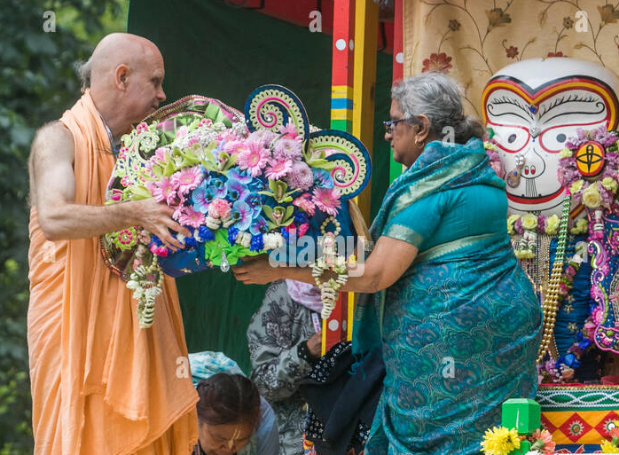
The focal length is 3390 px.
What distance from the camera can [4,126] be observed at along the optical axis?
2633 centimetres

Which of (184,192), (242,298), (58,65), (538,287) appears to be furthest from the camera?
(58,65)

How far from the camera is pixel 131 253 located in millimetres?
12571

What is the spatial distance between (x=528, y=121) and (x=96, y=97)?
252 centimetres

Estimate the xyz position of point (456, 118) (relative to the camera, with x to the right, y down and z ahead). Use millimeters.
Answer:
(579, -430, 13390)

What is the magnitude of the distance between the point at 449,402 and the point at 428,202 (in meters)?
0.76

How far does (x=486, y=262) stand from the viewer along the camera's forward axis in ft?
42.4

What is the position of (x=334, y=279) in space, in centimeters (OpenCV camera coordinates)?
(9, 19, 1254)

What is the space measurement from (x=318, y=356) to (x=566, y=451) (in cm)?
244

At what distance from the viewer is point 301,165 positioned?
1248 centimetres

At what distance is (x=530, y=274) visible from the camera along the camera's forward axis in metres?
14.6

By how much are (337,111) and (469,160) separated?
5.62 ft

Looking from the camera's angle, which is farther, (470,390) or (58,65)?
(58,65)

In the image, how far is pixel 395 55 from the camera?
51.6ft

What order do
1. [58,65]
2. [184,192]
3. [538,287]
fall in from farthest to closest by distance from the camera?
[58,65]
[538,287]
[184,192]

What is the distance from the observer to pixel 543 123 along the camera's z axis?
14.8 meters

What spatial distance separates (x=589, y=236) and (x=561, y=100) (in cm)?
63

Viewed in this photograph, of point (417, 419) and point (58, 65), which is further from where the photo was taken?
point (58, 65)

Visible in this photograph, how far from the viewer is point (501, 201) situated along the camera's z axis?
13.1 meters

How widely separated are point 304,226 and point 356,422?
1542 mm

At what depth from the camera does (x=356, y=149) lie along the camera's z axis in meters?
12.9

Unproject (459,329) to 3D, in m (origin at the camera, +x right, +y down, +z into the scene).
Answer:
(0.57, 0.38, 12.78)

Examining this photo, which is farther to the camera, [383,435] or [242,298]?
[242,298]
